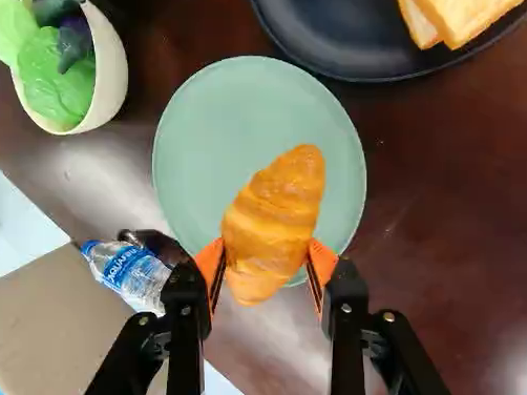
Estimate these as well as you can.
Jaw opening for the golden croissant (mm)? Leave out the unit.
60
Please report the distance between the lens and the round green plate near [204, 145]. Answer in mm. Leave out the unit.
299
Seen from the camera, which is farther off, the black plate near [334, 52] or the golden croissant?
black plate
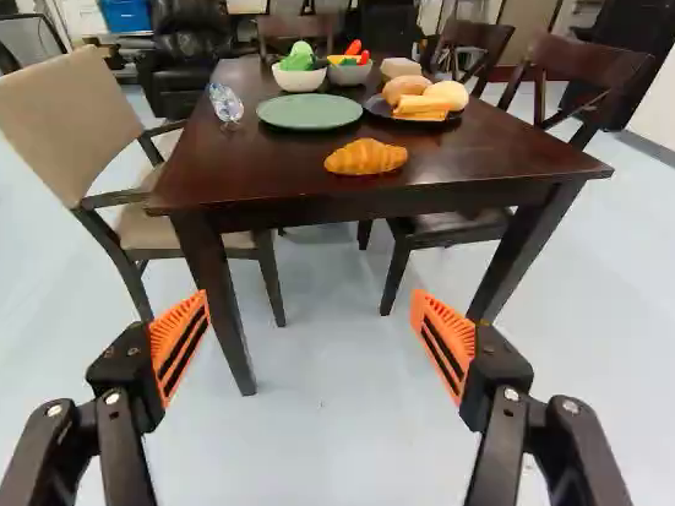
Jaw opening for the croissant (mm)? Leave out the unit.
62
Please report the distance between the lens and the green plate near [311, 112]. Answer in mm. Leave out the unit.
722
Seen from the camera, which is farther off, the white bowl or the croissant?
white bowl
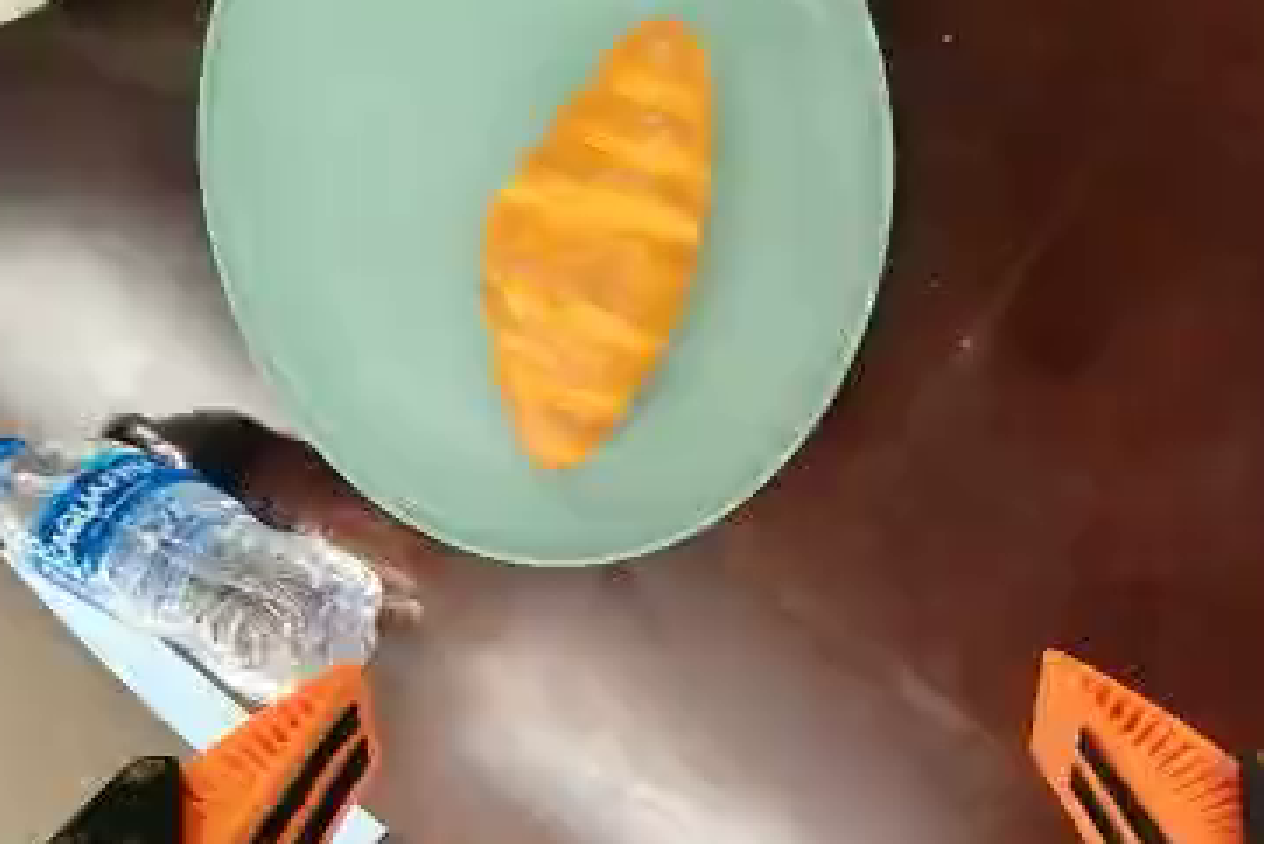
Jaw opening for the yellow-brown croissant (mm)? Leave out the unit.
66
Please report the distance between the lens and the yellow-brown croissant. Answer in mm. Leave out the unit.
243
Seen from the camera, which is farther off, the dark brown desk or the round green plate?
round green plate
